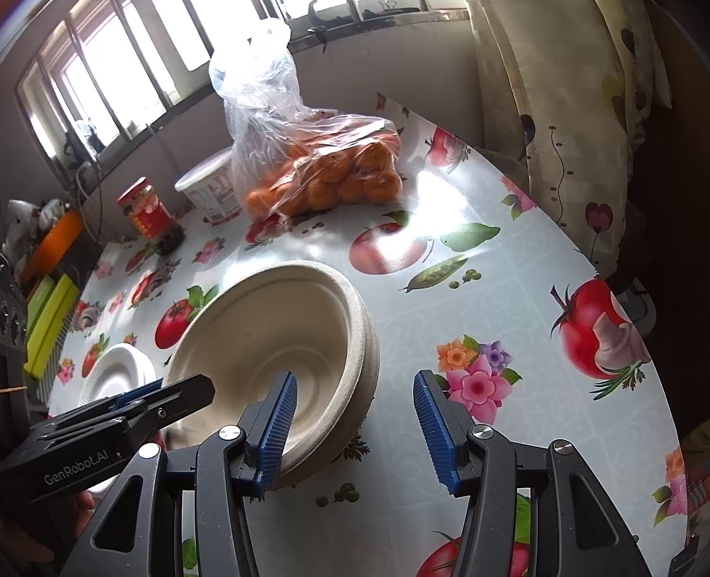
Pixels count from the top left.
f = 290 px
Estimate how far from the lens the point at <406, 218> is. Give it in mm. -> 266 millimetres
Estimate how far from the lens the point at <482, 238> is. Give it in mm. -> 218 millimetres
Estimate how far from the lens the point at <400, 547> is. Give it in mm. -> 99 millimetres
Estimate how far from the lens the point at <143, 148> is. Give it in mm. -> 459 millimetres
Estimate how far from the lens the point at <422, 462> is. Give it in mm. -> 129 millimetres
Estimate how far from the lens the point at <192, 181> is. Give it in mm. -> 340 millimetres
